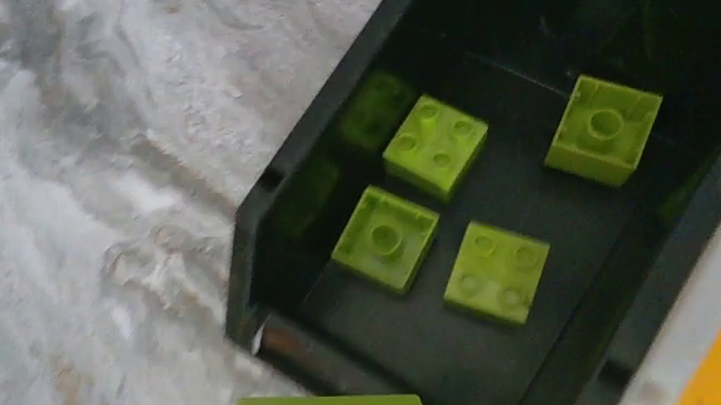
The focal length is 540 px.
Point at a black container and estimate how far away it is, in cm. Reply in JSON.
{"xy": [488, 32], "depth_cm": 22.6}
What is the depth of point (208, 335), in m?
0.25
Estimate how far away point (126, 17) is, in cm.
29.7
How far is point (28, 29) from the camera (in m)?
0.31
